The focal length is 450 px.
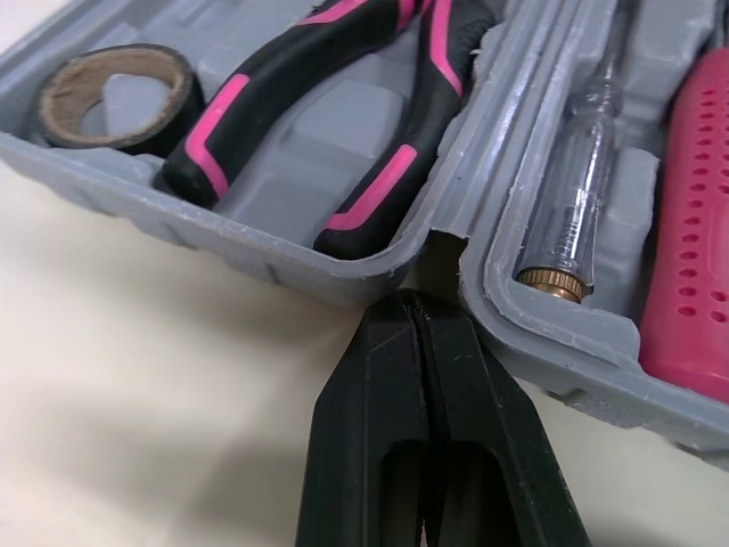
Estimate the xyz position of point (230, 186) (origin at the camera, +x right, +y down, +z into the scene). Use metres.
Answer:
(-0.033, -0.021, 0.111)

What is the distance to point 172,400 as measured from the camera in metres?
0.09

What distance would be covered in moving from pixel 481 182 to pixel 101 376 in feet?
0.29

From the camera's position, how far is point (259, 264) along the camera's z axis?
95 mm

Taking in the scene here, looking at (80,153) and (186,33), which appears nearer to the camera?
(80,153)

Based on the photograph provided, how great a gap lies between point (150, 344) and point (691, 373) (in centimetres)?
10.3

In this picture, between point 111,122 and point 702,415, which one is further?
point 111,122

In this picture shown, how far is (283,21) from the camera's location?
0.14 m

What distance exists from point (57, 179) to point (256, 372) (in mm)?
65

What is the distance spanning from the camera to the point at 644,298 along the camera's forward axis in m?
0.10

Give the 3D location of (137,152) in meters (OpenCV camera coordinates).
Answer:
(-0.057, -0.030, 0.111)

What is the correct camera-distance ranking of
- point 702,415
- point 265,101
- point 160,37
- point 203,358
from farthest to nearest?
point 160,37 → point 265,101 → point 203,358 → point 702,415

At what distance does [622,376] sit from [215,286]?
3.24 inches

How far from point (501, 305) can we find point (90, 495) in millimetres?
82

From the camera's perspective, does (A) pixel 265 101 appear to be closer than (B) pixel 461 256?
No

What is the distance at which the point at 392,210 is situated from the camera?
0.10 m

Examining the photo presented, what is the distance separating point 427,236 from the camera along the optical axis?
0.300 feet

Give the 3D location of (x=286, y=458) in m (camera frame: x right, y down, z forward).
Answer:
(-0.015, 0.035, 0.085)

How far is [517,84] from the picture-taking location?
0.11 meters

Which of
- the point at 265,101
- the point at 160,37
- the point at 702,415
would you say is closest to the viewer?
the point at 702,415

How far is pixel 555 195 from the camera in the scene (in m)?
0.10

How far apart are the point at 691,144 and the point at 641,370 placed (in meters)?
0.07

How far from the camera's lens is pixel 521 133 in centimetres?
10.5
